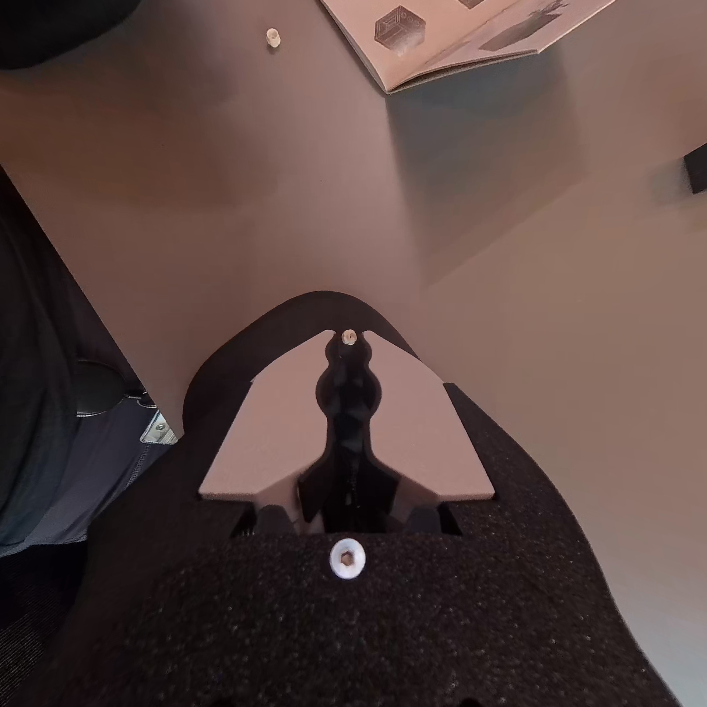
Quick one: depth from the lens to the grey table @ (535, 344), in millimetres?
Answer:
174
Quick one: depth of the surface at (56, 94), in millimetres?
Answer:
166
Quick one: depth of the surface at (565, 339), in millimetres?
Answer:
174
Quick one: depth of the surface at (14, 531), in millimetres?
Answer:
177
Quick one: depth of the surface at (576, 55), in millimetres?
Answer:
177
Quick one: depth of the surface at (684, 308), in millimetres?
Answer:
177
